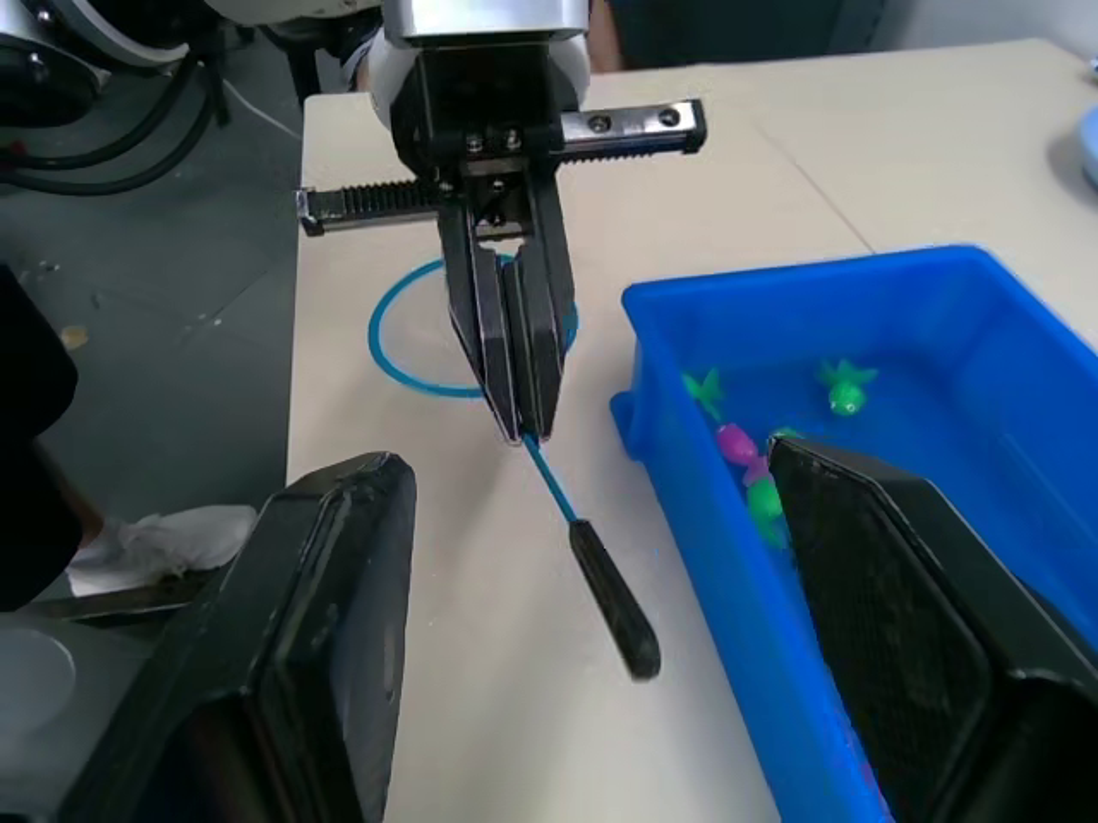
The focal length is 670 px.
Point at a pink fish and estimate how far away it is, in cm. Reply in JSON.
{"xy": [738, 446], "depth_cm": 31.1}
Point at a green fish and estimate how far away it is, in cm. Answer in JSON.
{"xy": [707, 386], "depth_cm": 35.5}
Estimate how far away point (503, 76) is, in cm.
18.0
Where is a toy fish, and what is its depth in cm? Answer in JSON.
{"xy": [844, 378], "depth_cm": 36.5}
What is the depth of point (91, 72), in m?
0.271
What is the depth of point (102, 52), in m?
0.264
